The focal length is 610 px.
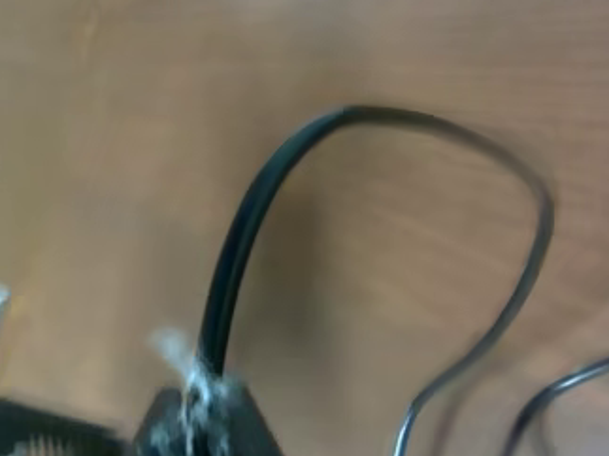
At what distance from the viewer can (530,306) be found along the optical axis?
10.45 inches

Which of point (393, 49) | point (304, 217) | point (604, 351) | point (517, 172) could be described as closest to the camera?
point (604, 351)

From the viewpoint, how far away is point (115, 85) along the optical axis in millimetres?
699

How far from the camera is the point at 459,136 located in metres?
0.307

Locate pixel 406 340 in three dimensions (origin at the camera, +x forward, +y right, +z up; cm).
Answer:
(30.9, 4.7, -5.4)

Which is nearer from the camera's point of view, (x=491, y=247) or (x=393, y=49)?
(x=491, y=247)

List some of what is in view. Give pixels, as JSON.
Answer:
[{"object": "cable", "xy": [238, 251]}]

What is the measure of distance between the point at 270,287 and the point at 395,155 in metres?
0.120

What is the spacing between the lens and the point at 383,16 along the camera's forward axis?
0.362 m

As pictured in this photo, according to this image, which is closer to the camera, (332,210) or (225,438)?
(225,438)

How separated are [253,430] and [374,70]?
30.9 centimetres

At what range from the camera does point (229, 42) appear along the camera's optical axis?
0.499 m

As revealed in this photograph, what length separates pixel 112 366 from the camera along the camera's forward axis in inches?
22.20

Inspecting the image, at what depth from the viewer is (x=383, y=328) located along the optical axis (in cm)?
32.0

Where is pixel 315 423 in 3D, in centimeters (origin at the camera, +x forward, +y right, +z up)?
(34.4, 0.5, -10.6)

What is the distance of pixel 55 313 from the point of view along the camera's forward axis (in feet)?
2.350

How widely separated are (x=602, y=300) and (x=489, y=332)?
4.7 cm

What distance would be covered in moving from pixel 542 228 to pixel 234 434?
22.0cm
